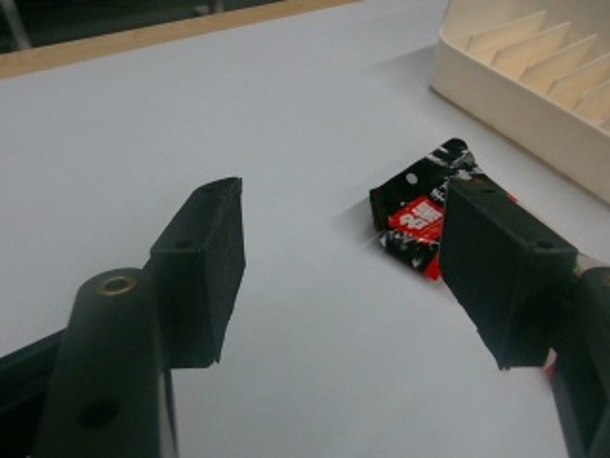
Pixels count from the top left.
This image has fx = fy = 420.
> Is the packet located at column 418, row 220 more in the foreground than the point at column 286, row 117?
yes
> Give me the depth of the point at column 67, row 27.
174.5 cm
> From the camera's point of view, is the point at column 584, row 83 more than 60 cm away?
no
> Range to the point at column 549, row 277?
7.5 cm
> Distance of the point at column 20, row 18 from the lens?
138.3 cm
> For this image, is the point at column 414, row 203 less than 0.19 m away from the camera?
no
